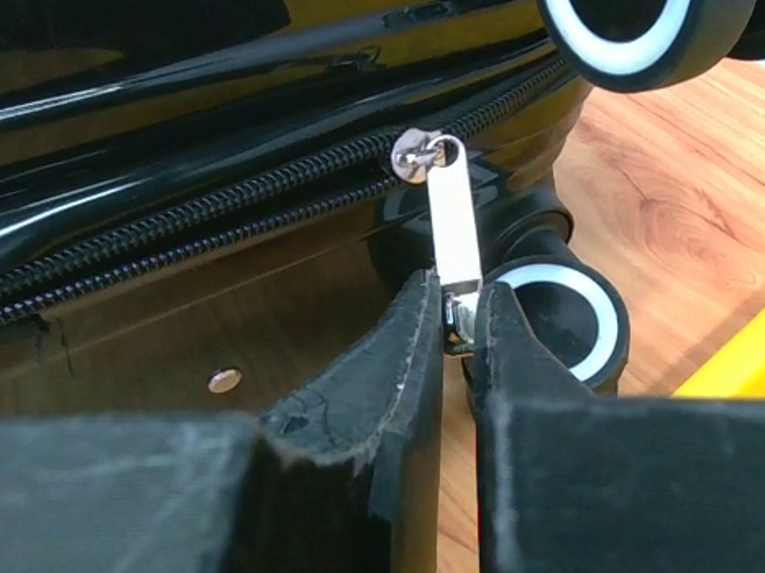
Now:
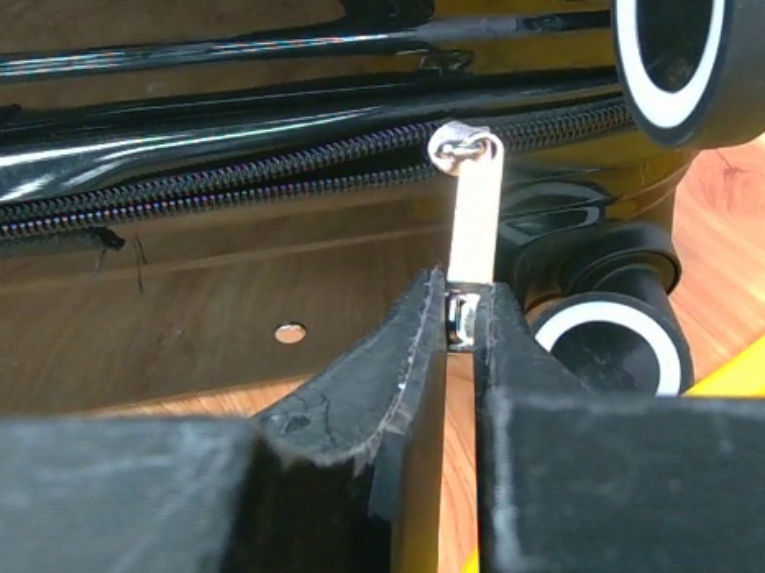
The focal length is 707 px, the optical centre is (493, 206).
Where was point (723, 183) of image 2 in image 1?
[639, 215]
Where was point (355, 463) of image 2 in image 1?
on the gripper
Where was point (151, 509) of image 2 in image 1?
on the gripper
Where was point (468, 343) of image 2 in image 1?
moved
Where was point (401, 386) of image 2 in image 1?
on the gripper
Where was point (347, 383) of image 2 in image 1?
on the gripper
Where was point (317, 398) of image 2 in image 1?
on the gripper
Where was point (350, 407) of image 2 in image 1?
on the gripper
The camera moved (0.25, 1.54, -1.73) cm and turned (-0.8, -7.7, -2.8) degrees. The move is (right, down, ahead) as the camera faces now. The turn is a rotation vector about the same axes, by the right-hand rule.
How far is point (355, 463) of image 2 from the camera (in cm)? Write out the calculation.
Match in image 1: it moves with the camera, so can't triangulate
Depth ≈ 4.7 cm
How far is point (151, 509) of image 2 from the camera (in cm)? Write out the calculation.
Match in image 1: it moves with the camera, so can't triangulate
Depth ≈ 3.1 cm
